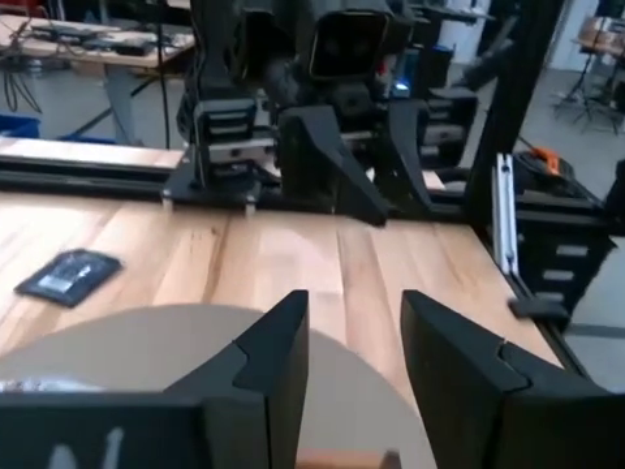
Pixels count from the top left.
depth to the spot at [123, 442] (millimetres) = 35
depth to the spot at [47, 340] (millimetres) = 345
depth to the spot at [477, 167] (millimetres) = 550
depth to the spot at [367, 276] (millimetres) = 464
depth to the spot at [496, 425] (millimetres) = 60
